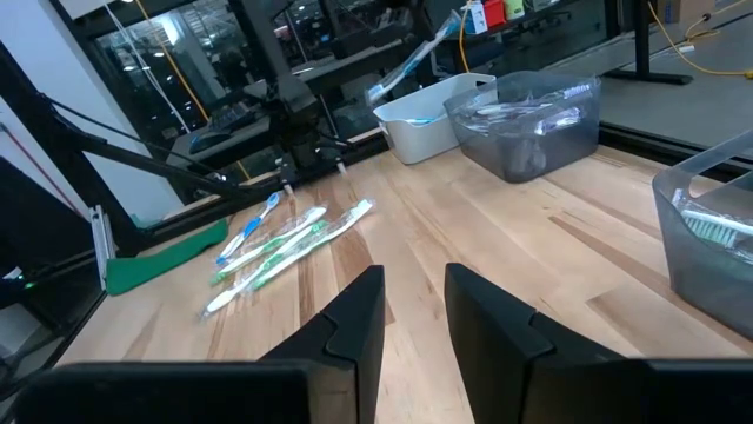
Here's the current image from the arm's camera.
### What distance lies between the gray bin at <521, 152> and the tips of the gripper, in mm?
380 millimetres.

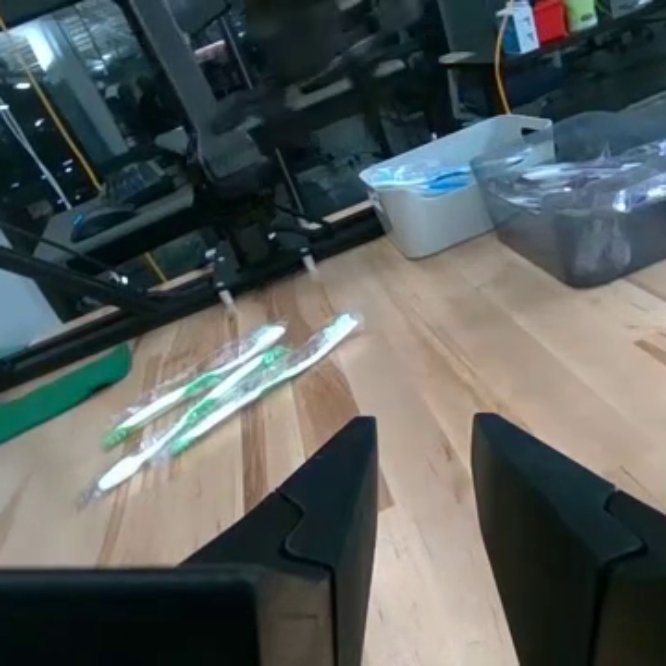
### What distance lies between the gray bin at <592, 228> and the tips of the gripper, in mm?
377 millimetres.

